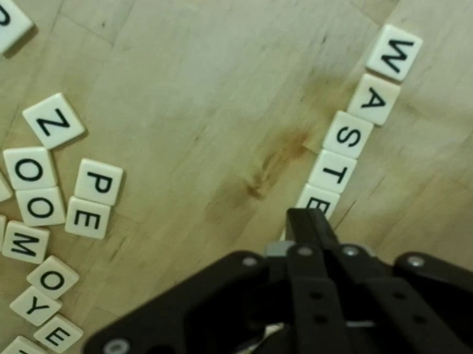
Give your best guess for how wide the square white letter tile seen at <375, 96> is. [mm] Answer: 19 millimetres.
